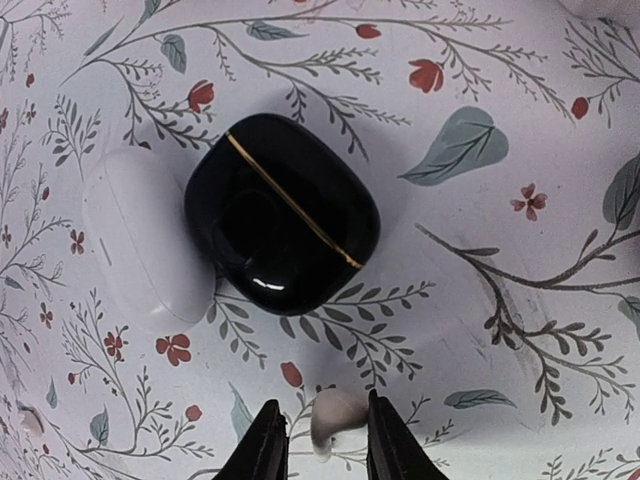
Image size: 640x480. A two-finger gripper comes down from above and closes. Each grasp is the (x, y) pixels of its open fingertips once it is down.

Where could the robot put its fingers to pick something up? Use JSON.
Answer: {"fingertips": [[223, 354], [236, 105]]}

